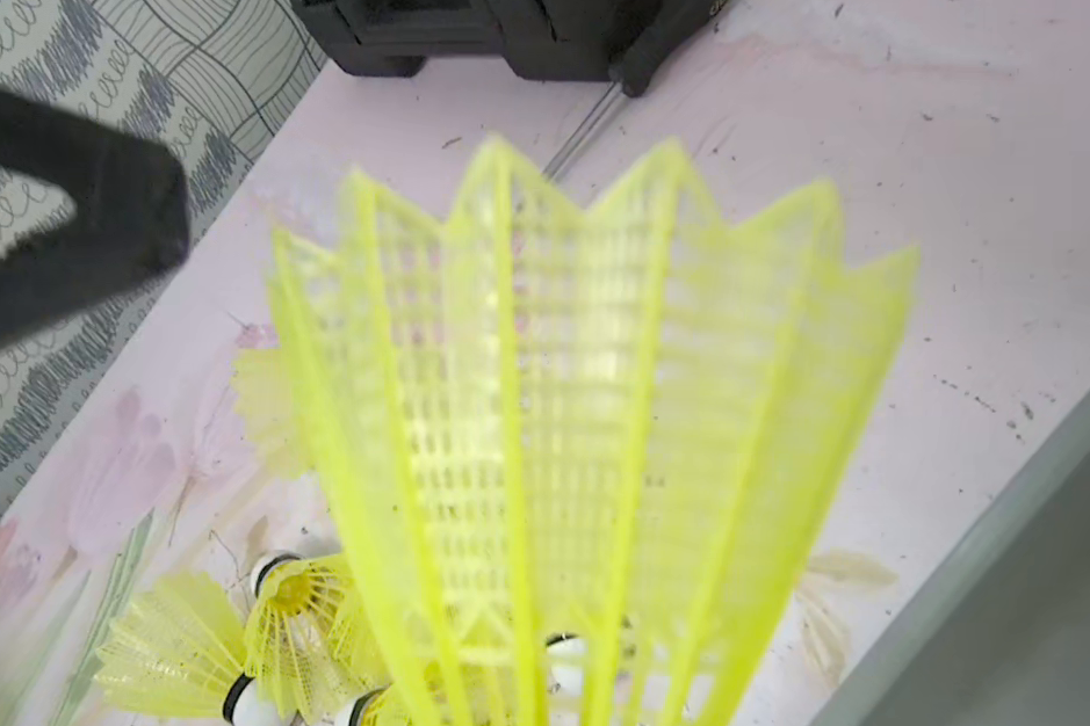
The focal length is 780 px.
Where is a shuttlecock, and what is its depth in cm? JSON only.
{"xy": [175, 652], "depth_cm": 33.3}
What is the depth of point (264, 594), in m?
0.338
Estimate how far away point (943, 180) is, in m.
0.285
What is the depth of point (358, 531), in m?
0.072
